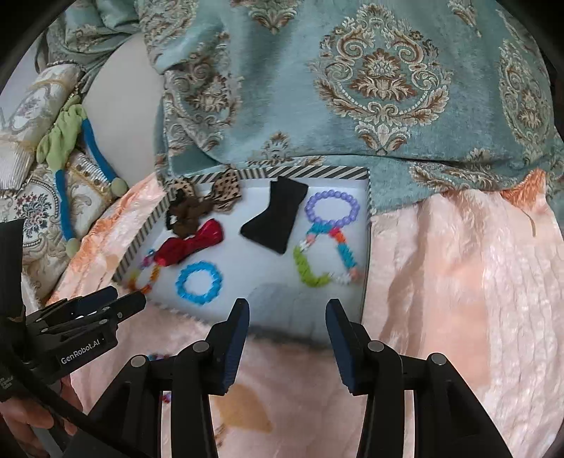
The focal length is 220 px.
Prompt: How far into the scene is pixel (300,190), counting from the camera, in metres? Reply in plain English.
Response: Close to 0.265 m.

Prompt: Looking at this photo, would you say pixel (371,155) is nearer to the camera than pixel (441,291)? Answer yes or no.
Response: No.

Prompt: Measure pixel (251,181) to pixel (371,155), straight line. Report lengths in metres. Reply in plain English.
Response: ~0.191 m

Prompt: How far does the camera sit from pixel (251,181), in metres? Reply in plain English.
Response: Depth: 0.325 m.

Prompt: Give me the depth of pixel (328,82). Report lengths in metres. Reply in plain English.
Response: It's roughly 0.246 m from the lens.

